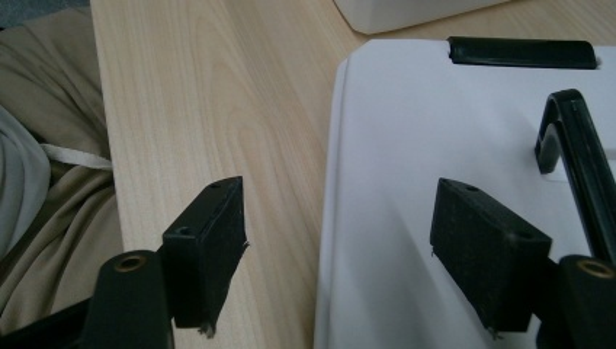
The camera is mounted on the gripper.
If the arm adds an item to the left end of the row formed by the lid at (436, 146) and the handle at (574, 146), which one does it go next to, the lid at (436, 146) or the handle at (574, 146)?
The lid.

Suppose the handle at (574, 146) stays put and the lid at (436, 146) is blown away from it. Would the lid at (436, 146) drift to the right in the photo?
No.

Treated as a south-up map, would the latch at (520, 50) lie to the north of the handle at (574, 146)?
No.

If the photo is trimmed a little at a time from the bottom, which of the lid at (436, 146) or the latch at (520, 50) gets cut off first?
The lid.

